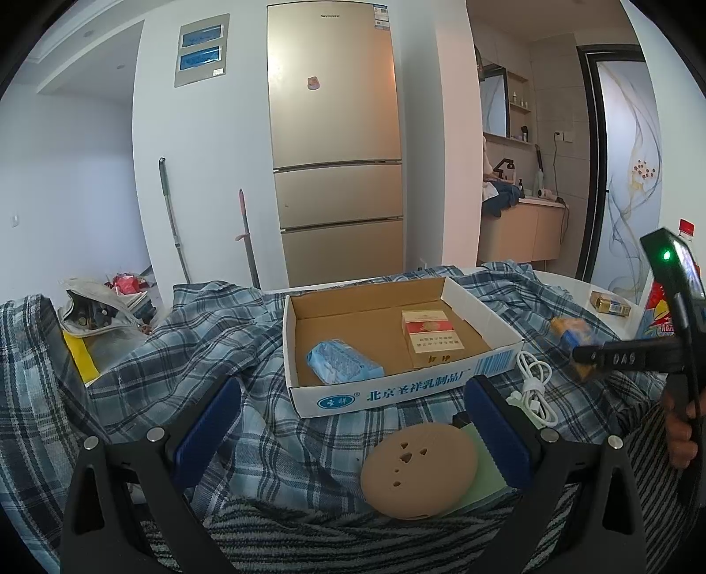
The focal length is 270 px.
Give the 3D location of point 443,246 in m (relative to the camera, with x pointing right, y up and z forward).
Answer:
(0.462, 0.262, 1.321)

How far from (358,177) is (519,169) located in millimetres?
1484

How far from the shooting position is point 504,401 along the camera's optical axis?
0.078m

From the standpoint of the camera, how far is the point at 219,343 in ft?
0.963

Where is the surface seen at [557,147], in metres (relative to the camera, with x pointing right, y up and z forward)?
(1.552, 1.139, 1.376)

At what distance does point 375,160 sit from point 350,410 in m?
1.015

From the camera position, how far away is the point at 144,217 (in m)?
1.266

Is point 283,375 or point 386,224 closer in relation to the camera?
point 283,375

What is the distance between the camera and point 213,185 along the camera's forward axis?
131.4 cm

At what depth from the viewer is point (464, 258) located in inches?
54.30

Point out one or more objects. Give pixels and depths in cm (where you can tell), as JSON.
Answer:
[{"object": "striped cloth", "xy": [308, 538]}, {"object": "blue tissue pack", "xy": [342, 364], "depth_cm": 25.0}, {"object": "shallow cardboard box", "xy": [397, 392], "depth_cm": 22.7}, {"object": "tan round sponge", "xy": [419, 470], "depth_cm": 14.7}, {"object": "coiled white cable", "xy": [534, 384]}, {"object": "red cigarette pack", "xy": [430, 337], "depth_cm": 28.9}]

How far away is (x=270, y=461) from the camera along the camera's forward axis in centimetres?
17.0

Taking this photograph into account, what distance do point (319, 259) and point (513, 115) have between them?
72.58 inches

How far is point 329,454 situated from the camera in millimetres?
186

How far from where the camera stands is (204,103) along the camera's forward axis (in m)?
1.076

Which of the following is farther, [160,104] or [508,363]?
[160,104]

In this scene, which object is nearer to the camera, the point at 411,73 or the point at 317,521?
the point at 317,521

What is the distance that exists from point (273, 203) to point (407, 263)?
943 mm
